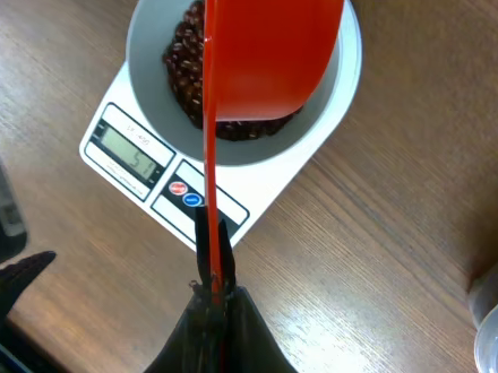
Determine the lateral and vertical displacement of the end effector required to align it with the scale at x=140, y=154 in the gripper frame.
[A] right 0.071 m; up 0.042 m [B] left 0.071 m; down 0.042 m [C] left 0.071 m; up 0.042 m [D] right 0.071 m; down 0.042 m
B
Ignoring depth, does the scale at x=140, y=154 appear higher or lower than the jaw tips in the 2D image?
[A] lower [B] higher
B
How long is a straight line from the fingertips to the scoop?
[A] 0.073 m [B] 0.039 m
A
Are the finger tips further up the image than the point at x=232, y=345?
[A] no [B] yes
B
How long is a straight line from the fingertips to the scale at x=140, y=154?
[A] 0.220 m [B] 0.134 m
A
